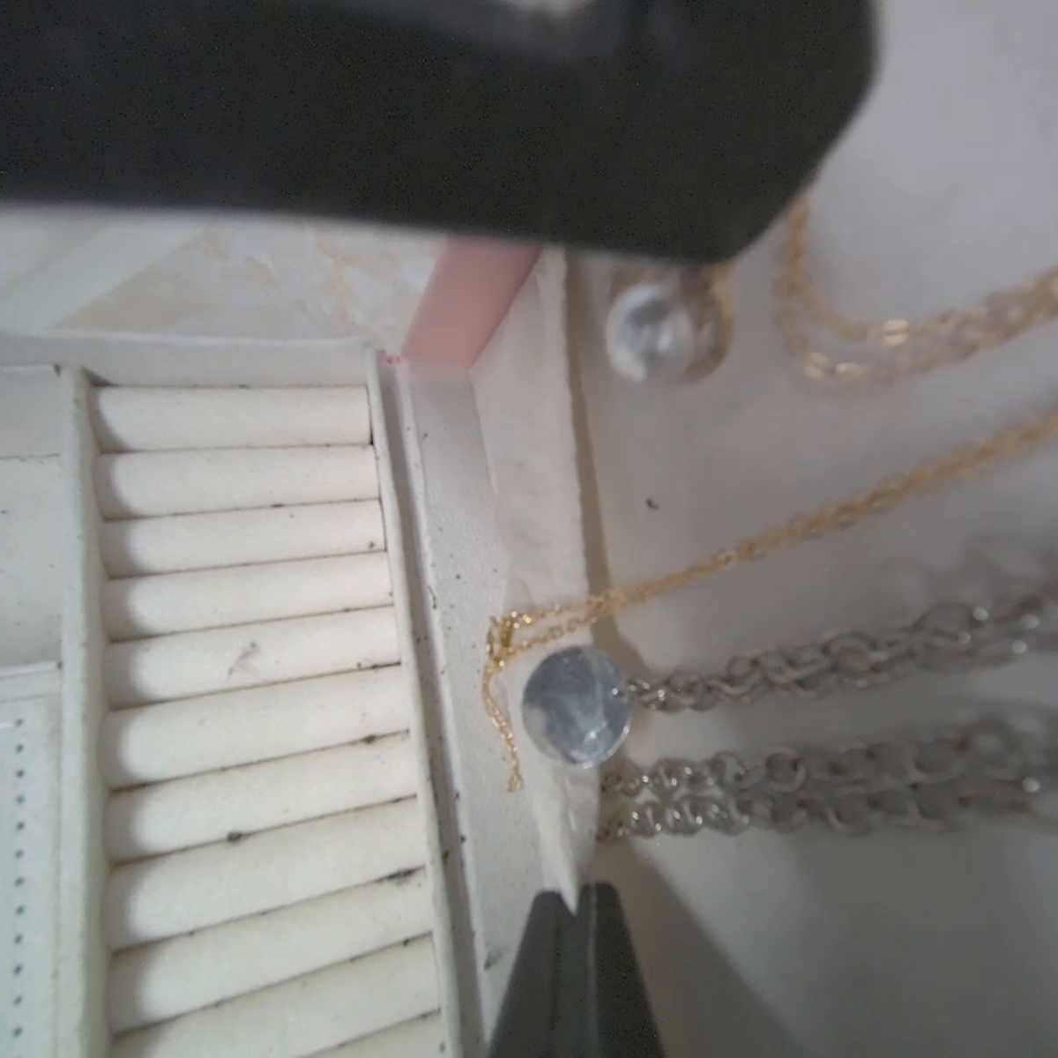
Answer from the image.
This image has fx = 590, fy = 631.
- Work out how far the little pearl pendant at (x=573, y=692) is from the camera's viewpoint.
- 9.3 centimetres
- How wide must the gripper open to fit around the little pearl pendant at (x=573, y=692)?
- 1.7 centimetres
